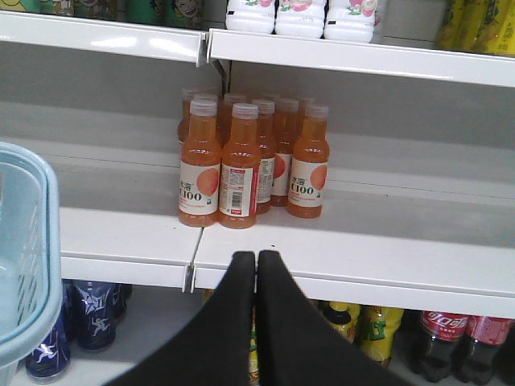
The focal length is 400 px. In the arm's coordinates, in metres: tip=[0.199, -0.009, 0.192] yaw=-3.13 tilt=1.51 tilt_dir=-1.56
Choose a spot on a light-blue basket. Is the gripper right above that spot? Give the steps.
Light-blue basket: pixel (29, 186)
Going straight down, the gripper lands: below the picture
Gap right in the picture: about -0.159 m
Gap up in the picture: about 0.174 m
Picture right, in the arm's axes = (cos(yaw), sin(yaw)) = (cos(-3.13), sin(-3.13)) = (-1.000, -0.012)
Picture up, in the arm's axes = (-sin(yaw), cos(yaw)) = (0.012, -1.000)
Move = gap right * picture right + gap up * picture up = -0.159 * (-1.000, -0.012) + 0.174 * (0.012, -1.000) = (0.161, -0.172) m
Target = tip + move = (0.199, -0.009) + (0.161, -0.172) = (0.360, -0.181) m
Length of the move = sqrt(0.161^2 + (-0.172)^2) = 0.236 m
Lined up (within 0.02 m)? 0.236 >= 0.02, so no
